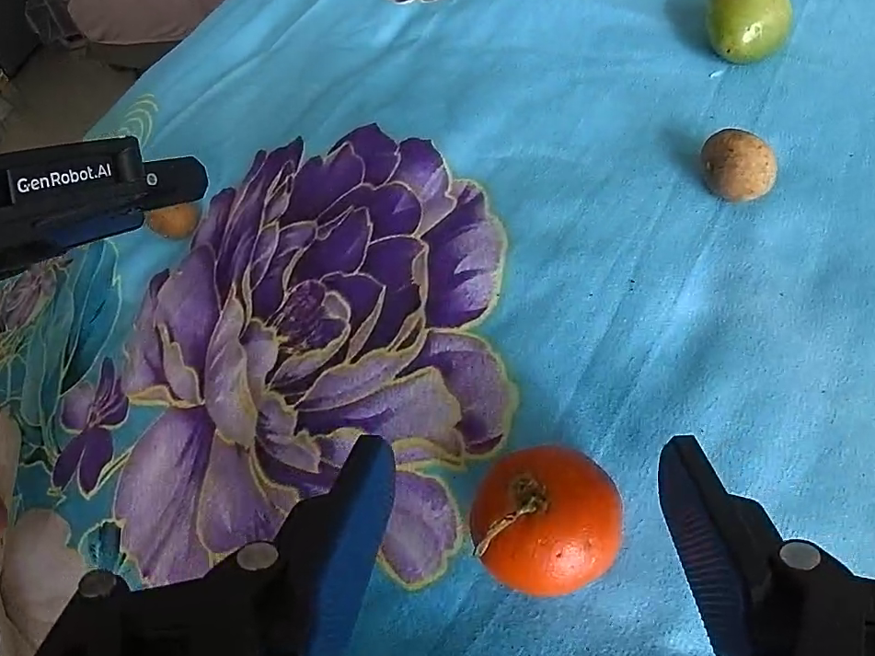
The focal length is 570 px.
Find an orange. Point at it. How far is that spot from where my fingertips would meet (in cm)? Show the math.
Where the fingertips would meet: at (525, 458), depth ≈ 12.9 cm
Orange: at (546, 519), depth ≈ 11.0 cm
Forward = object depth − fingertip depth = 11.0 − 12.9 = -1.9 cm
Right of the fingertips ≈ 0.4 cm
Down from the fingertips ≈ 0.8 cm
Total distance = √(forward² + right² + down²) = √((-1.9)² + 0.4² + 0.8²) = 2.1 cm
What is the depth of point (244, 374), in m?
0.17
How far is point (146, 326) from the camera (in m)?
0.20
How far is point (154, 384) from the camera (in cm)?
17.9
